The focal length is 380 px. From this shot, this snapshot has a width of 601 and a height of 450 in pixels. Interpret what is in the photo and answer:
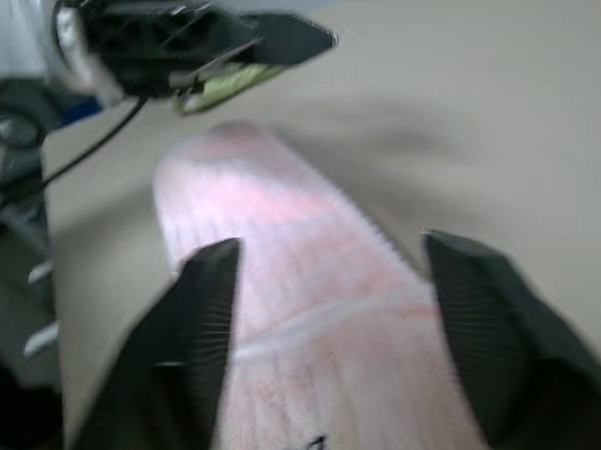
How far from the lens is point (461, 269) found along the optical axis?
82 mm

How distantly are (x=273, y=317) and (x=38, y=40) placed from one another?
179 mm

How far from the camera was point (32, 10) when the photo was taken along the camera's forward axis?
17.8cm

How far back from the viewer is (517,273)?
7.5 cm

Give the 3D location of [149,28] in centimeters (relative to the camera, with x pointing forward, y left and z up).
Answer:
(15.1, 6.1, 7.9)

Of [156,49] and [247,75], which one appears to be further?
[247,75]

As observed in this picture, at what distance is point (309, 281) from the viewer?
0.198 metres

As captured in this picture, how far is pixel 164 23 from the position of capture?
0.144 m

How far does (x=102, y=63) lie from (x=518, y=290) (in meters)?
0.194

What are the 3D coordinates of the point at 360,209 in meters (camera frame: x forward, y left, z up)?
(0.237, -0.037, 0.010)

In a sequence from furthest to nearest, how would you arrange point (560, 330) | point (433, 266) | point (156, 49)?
point (156, 49)
point (433, 266)
point (560, 330)

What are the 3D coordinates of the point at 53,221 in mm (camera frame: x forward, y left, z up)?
(352, 231, 4)

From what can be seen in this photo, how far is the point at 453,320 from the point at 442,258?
0.015 m

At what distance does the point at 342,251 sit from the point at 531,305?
144 mm

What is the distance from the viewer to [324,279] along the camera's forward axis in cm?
19.7

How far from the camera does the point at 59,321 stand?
250mm

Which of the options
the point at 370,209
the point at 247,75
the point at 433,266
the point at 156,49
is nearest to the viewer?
the point at 433,266

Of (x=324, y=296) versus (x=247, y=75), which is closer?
(x=324, y=296)

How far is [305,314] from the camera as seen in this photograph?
183mm

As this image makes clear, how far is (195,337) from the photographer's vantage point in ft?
0.216

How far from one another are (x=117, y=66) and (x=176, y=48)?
0.165 feet

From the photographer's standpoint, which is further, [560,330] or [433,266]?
[433,266]
